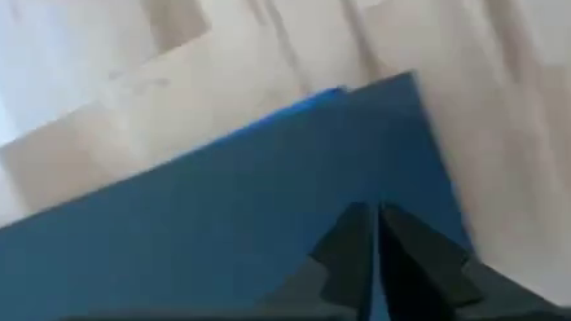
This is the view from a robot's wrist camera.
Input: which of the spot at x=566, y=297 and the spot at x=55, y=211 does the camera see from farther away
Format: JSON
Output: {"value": "spot at x=55, y=211"}
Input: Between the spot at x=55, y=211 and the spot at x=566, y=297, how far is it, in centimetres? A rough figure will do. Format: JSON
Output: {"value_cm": 17}
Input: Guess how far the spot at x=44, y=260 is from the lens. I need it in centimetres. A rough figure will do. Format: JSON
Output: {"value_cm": 16}
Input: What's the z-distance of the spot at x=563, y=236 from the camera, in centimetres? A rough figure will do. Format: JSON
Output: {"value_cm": 12}
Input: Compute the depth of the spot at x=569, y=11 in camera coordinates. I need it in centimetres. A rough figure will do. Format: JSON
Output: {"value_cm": 11}
